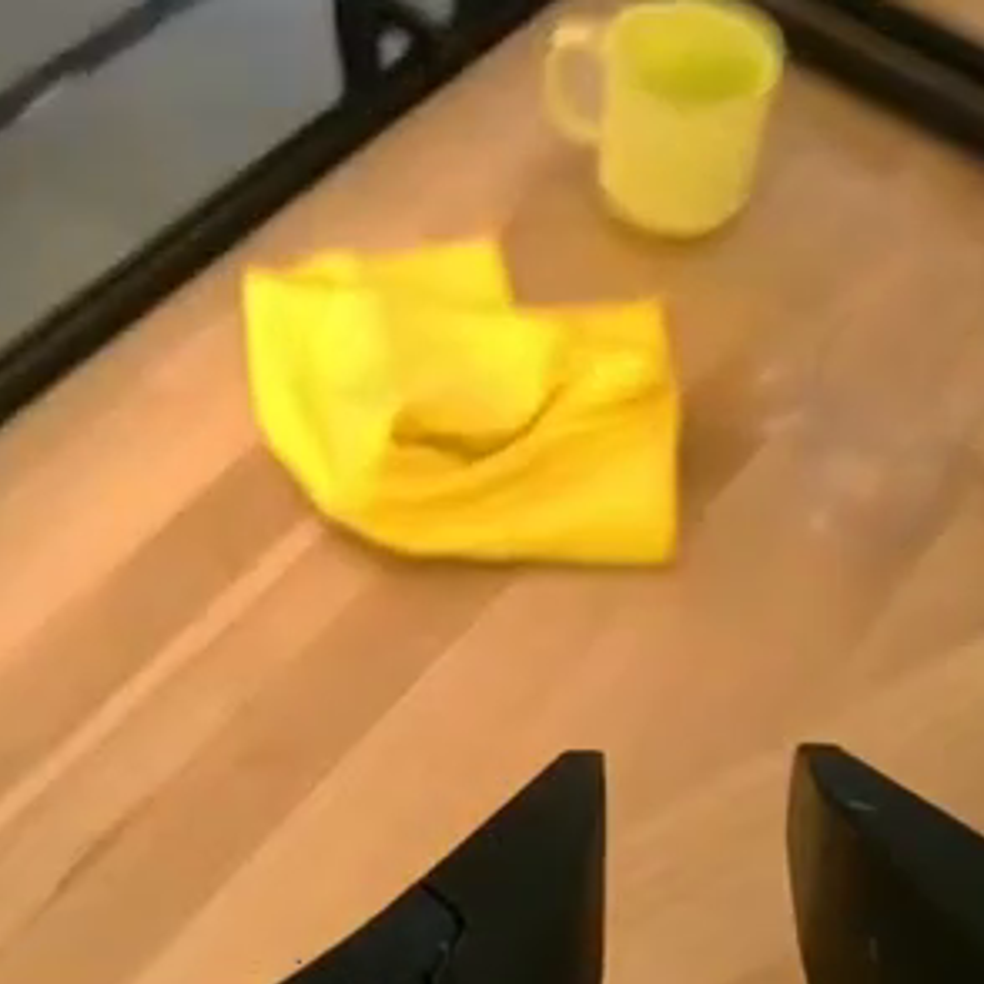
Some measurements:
Edge to edge, how wide is the cloth? -> 205 mm
Kindly provide the distance between the cloth located at (470,413) and the yellow-green mug located at (684,51). -> 226 mm
How far is the handle located at (574,118) from where the picture was taken? -> 620 mm
